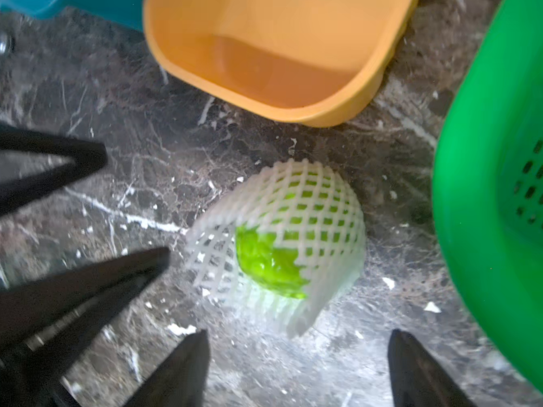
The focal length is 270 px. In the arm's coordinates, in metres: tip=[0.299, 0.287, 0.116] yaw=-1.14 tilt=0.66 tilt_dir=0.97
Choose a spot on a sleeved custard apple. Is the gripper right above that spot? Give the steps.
Sleeved custard apple: at (271, 261)
Spot straight below the gripper: (337, 298)
Offset right in the picture: about -0.023 m
Offset up in the picture: about 0.022 m
Picture right, in the arm's axes = (cos(yaw), sin(yaw)) = (cos(-1.14), sin(-1.14)) = (0.418, -0.909)
Picture up, in the arm's axes = (-sin(yaw), cos(yaw)) = (0.909, 0.418)
Move = offset right * picture right + offset up * picture up = -0.023 * (0.418, -0.909) + 0.022 * (0.909, 0.418) = (0.010, 0.030) m
Goal = tip + move = (0.299, 0.287) + (0.010, 0.030) = (0.309, 0.317) m
Length of the move = sqrt(0.010^2 + 0.030^2) = 0.032 m
Lined up (within 0.02 m)? 0.032 >= 0.02, so no
